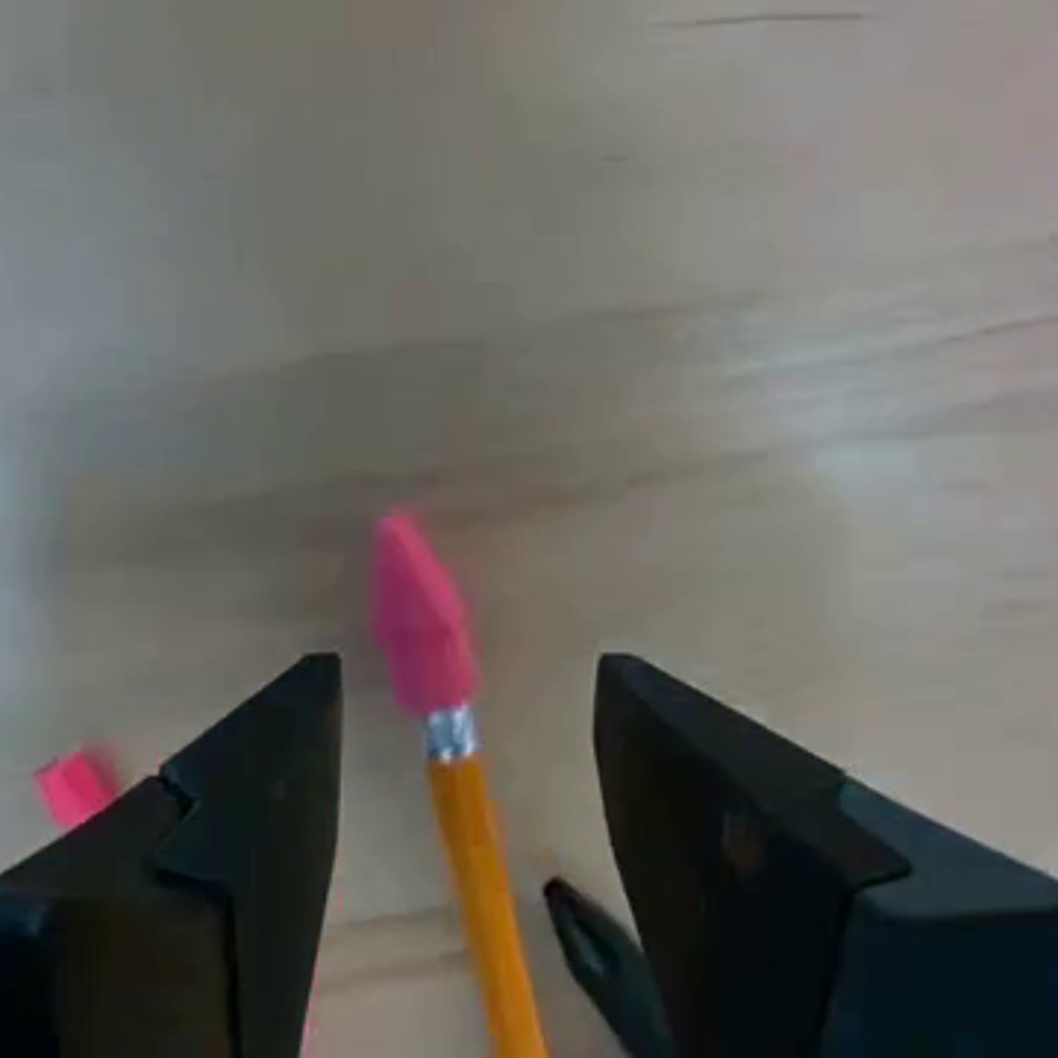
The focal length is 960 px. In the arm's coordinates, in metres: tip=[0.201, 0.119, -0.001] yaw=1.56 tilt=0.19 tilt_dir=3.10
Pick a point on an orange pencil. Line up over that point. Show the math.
Orange pencil: pixel (462, 833)
Spot straight below the gripper: (473, 662)
Gap right in the picture ≈ -0.002 m
Gap up in the picture ≈ -0.024 m
Picture right, in the arm's axes = (cos(yaw), sin(yaw)) = (cos(1.56), sin(1.56)) = (0.011, 1.000)
Picture up, in the arm's axes = (-sin(yaw), cos(yaw)) = (-1.000, 0.011)
Move = gap right · picture right + gap up · picture up = -0.002 · (0.011, 1.000) + (-0.024) · (-1.000, 0.011) = (0.024, -0.002) m
Goal = tip + move = (0.201, 0.119) + (0.024, -0.002) = (0.225, 0.117) m
Length of the move = √(0.024² + (-0.002)²) = 0.024 m
Lined up before moving (within 0.02 m)? 0.024 ≥ 0.02, so no
